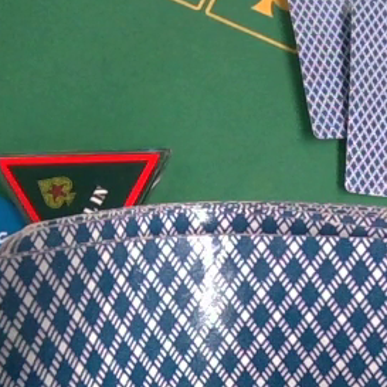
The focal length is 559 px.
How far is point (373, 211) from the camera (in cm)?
7.3
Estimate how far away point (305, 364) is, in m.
0.069
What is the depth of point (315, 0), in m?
0.235
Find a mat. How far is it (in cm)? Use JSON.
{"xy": [200, 92], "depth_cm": 22.7}
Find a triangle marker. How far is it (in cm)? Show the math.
Location: (79, 180)
Endpoints: (8, 189), (153, 183)
Size in the image = √((153 − 8)² + (189 − 183)²) = 145 px
Actual size ≈ 5.3 cm
Distance from the camera = focal length × actual size ÷ size in the image = 559 × 5.3 ÷ 145 = 20.4 cm
